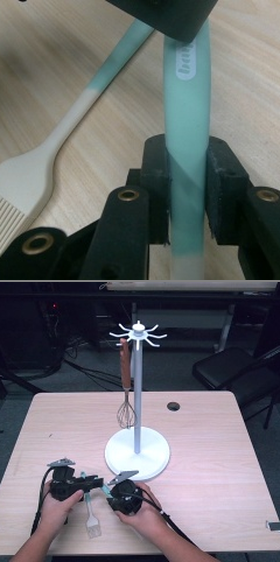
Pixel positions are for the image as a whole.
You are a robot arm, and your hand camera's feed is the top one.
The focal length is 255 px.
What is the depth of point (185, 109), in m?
0.080
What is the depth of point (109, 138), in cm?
13.1
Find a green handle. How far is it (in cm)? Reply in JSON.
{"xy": [186, 110], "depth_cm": 8.0}
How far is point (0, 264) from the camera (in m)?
0.049
